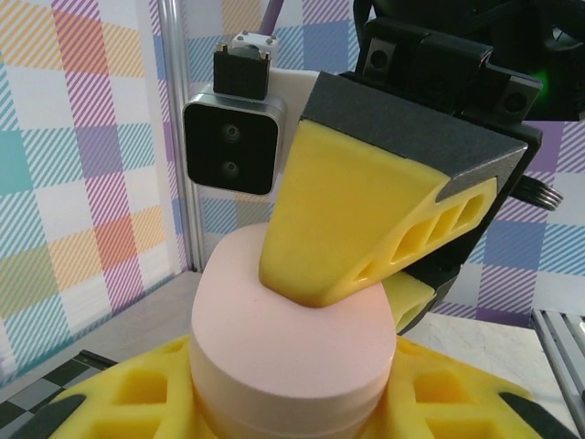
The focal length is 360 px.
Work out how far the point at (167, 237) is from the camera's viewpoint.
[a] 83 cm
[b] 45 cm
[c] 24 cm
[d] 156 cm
a

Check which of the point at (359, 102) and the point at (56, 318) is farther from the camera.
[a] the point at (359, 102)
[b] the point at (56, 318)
b

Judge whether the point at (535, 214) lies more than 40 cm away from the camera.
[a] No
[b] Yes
b

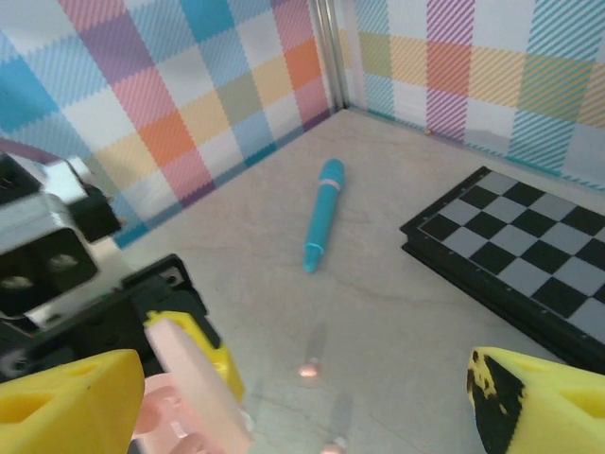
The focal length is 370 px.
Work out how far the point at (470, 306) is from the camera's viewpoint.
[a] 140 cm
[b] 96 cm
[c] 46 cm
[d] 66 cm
c

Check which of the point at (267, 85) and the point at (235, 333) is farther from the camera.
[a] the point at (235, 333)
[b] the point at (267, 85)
b

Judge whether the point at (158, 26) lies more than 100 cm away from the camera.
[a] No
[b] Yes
a

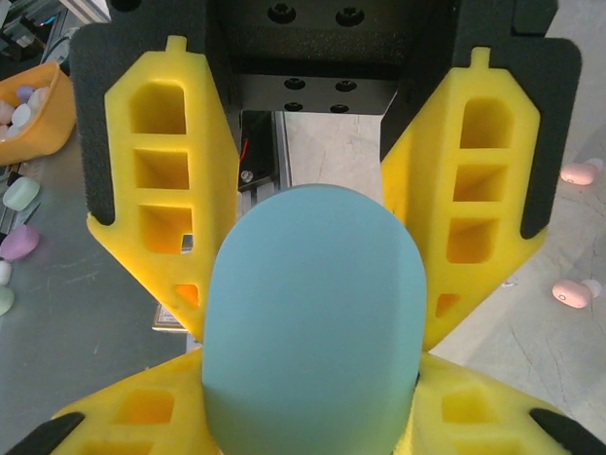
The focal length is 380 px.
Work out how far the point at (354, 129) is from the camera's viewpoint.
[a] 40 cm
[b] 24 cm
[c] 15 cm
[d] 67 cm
a

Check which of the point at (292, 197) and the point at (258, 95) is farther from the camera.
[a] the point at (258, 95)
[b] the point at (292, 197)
a

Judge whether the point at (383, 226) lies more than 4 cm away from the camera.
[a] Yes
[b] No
a

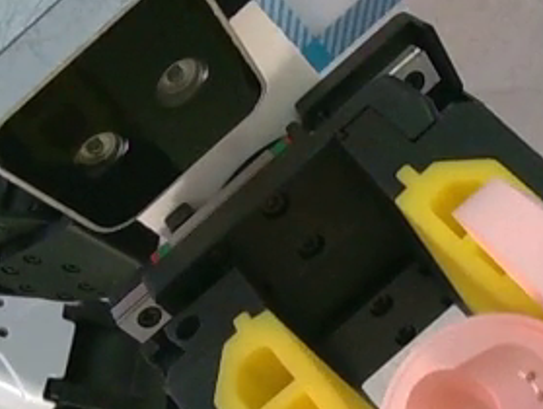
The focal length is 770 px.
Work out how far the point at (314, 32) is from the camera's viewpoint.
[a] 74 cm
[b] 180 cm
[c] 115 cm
a

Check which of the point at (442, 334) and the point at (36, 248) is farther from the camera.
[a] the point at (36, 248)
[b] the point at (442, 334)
a

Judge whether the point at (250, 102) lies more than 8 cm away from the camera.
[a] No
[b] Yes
b

